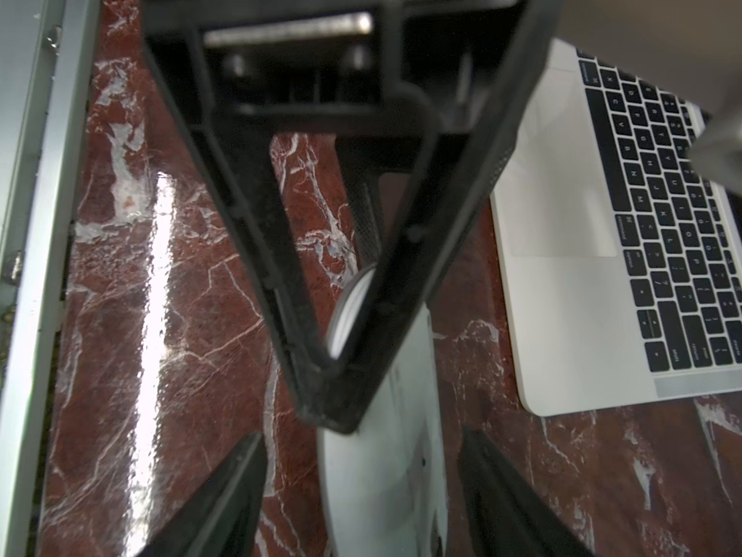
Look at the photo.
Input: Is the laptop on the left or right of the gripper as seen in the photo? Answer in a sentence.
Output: With respect to the fingers, the laptop is located on the right.
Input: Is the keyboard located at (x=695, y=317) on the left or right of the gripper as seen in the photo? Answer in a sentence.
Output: With respect to the fingers, the keyboard is located on the right.
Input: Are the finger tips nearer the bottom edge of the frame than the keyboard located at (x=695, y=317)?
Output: Yes.
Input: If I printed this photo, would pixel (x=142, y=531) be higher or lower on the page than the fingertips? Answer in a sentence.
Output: In the photo, pixel (x=142, y=531) appears lower than the fingertips.
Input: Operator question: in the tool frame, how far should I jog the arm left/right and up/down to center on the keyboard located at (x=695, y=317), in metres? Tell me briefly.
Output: It's 0.224 meters to the right and 0.043 meters down.
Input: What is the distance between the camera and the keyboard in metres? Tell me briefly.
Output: The keyboard lies at roughly 0.221 meters from the camera.
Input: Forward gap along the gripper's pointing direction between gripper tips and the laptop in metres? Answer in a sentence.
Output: Only counting the approach direction, the laptop is forward of the fingertip plane by 0.112 meters.
